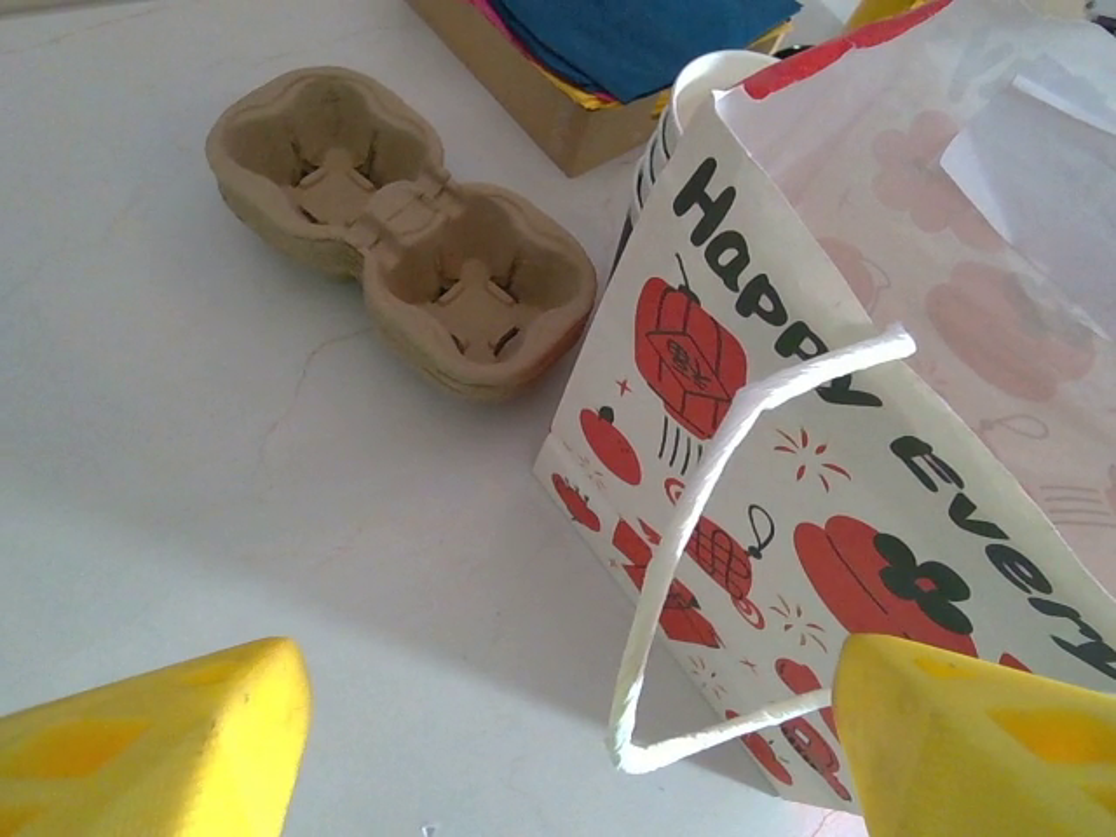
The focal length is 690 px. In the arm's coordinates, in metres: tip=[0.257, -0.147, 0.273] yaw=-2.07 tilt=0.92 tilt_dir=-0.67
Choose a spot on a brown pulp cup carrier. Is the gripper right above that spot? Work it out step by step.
Brown pulp cup carrier: pixel (401, 227)
Where the gripper would land: (454, 730)
Error right in the image ≈ -0.044 m
Error up in the image ≈ 0.228 m
Image right, in the arm's axes = (cos(yaw), sin(yaw)) = (cos(-2.07), sin(-2.07)) = (-0.479, -0.878)
Image up, in the arm's axes = (-sin(yaw), cos(yaw)) = (0.878, -0.479)
Move = error right × image right + error up × image up = -0.044 × (-0.479, -0.878) + 0.228 × (0.878, -0.479) = (0.221, -0.071) m
Goal = tip + move = (0.257, -0.147) + (0.221, -0.071) = (0.478, -0.218) m
Distance to move = √(0.221² + (-0.071)²) = 0.232 m
Lined up (within 0.02 m)? 0.232 ≥ 0.02, so no
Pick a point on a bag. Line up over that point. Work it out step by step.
Bag: pixel (837, 403)
Where the gripper would land: (454, 730)
Error right in the image ≈ 0.069 m
Error up in the image ≈ 0.061 m
Image right, in the arm's axes = (cos(yaw), sin(yaw)) = (cos(-2.07), sin(-2.07)) = (-0.479, -0.878)
Image up, in the arm's axes = (-sin(yaw), cos(yaw)) = (0.878, -0.479)
Move = error right × image right + error up × image up = 0.069 × (-0.479, -0.878) + 0.061 × (0.878, -0.479) = (0.021, -0.090) m
Goal = tip + move = (0.257, -0.147) + (0.021, -0.090) = (0.278, -0.237) m
Distance to move = √(0.021² + (-0.090)²) = 0.092 m
Lined up already (within 0.02 m)? 0.092 ≥ 0.02, so no
